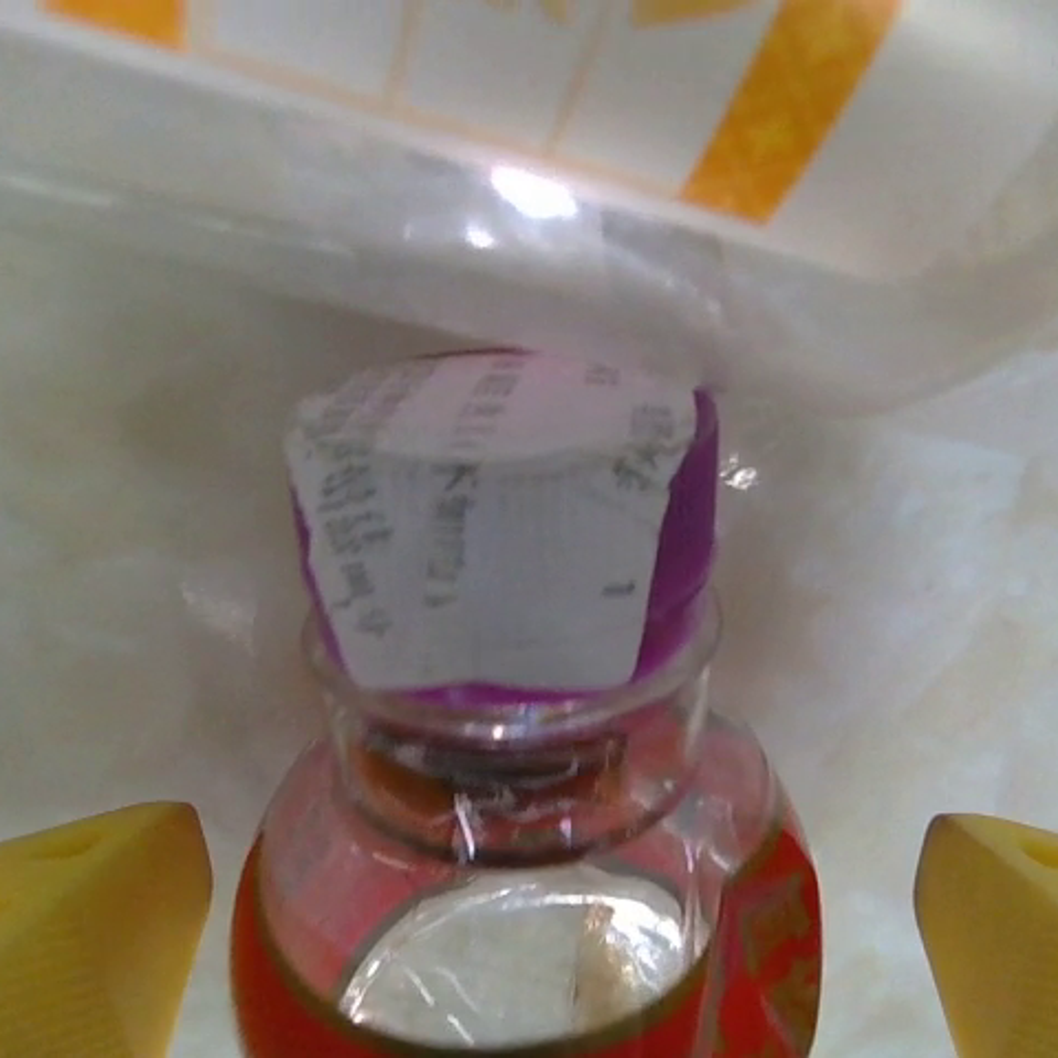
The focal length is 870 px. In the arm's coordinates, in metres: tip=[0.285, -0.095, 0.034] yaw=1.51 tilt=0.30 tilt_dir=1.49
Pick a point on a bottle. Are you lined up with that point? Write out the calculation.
Bottle: at (530, 854)
Where the gripper would land: (514, 729)
Error right in the image ~ -0.009 m
Error up in the image ~ 0.022 m (measured in the arm's xy plane; from this camera angle, the point appears below the landing spot)
Image right, in the arm's axes = (cos(yaw), sin(yaw)) = (cos(1.51), sin(1.51)) = (0.061, 0.998)
Image up, in the arm's axes = (-sin(yaw), cos(yaw)) = (-0.998, 0.061)
Move = error right * image right + error up * image up = -0.009 * (0.061, 0.998) + 0.022 * (-0.998, 0.061) = (-0.023, -0.008) m
New position = tip + move = (0.285, -0.095) + (-0.023, -0.008) = (0.262, -0.103) m
Length of the move = sqrt((-0.023)**2 + (-0.008)**2) = 0.024 m
Lined up (within 0.02 m)? 0.024 >= 0.02, so no
